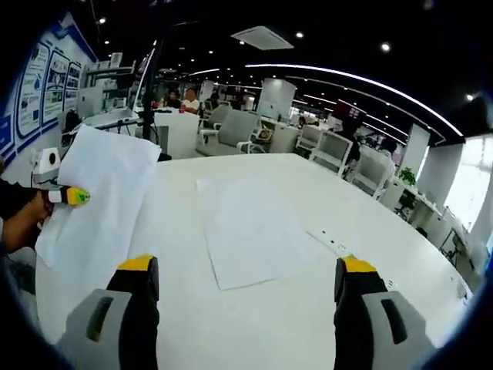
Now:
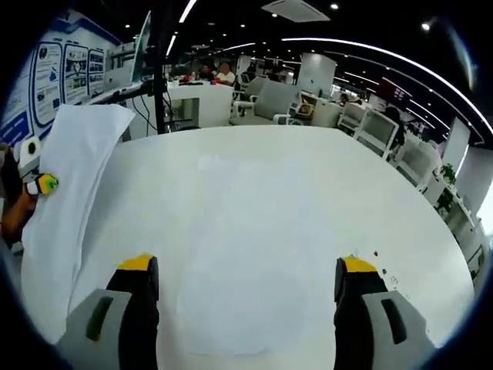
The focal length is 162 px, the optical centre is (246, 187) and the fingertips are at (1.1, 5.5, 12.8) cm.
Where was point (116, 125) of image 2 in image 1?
[151, 154]
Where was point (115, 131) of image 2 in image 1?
[150, 159]
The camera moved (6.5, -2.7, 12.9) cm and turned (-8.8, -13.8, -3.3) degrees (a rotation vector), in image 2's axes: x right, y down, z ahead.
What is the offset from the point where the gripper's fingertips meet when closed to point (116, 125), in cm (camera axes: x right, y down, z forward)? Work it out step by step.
Same point in image 1: (151, 154)
Lens distortion: too large to triangulate
Depth ≈ 15.5 cm
Right of the camera ≈ -17.7 cm
Down from the camera ≈ -8.4 cm
Offset = (right, down, depth) − fingertips = (-17.7, -8.4, 15.5) − (1.1, 5.5, 12.8) = (-18.8, -13.9, 2.7) cm
Would closing now pinch that exact spot? no
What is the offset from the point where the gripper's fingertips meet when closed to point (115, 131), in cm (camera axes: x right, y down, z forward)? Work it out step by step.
Same point in image 1: (150, 159)
Lens distortion: too large to triangulate
Depth ≈ 15.3 cm
Right of the camera ≈ -17.6 cm
Down from the camera ≈ -7.4 cm
Offset = (right, down, depth) − fingertips = (-17.6, -7.4, 15.3) − (1.1, 5.5, 12.8) = (-18.7, -12.9, 2.5) cm
Would closing now pinch that exact spot? no
